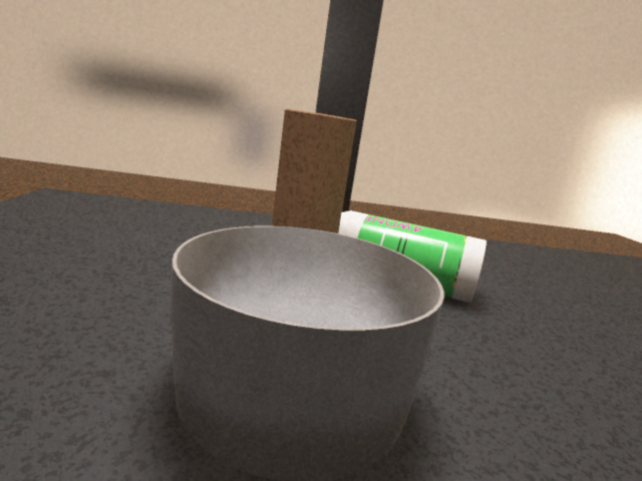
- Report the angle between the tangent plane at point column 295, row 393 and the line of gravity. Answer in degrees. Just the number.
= 2
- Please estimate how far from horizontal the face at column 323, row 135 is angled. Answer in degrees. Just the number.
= 90
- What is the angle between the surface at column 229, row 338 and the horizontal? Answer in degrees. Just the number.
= 89
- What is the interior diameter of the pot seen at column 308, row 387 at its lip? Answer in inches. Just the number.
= 4
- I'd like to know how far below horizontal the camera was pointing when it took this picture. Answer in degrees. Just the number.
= 16
